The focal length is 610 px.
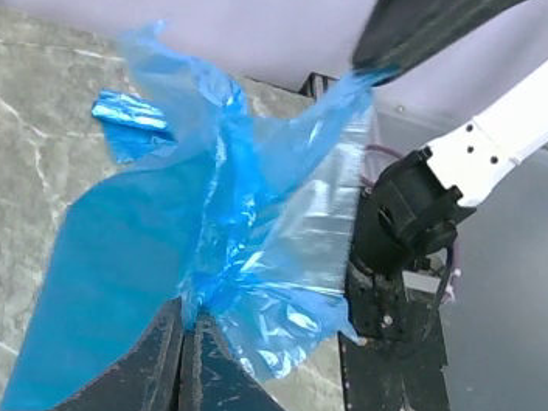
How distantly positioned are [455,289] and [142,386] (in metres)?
0.671

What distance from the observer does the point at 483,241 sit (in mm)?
791

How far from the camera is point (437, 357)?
2.107 feet

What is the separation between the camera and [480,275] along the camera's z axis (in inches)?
29.50

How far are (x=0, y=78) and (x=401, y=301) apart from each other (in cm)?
48.8

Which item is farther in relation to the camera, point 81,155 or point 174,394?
point 81,155

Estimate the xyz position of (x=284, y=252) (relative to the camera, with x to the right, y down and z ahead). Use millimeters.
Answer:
(3, 14, 179)

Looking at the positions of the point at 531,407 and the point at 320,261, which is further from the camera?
the point at 531,407

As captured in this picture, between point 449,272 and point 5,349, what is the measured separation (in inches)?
18.73

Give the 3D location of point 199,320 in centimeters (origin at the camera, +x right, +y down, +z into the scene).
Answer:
(-1.6, 2.5, 12.8)

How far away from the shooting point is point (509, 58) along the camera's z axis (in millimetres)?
856

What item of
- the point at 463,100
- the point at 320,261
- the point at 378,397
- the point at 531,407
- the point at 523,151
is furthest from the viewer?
the point at 463,100

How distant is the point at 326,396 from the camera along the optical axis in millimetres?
564

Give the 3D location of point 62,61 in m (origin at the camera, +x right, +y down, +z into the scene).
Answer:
(-0.239, -0.164, 0.680)

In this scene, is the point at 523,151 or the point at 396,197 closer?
the point at 523,151

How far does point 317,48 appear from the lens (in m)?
0.823

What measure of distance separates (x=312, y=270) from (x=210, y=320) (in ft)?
0.197

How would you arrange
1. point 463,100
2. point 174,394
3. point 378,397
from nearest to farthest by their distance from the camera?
1. point 174,394
2. point 378,397
3. point 463,100

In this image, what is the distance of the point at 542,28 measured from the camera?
82.5 centimetres

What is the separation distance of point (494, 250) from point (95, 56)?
0.543 metres

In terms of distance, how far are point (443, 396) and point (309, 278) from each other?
19.40 inches

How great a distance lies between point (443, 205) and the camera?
1.853ft

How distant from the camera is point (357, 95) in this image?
19.4 cm
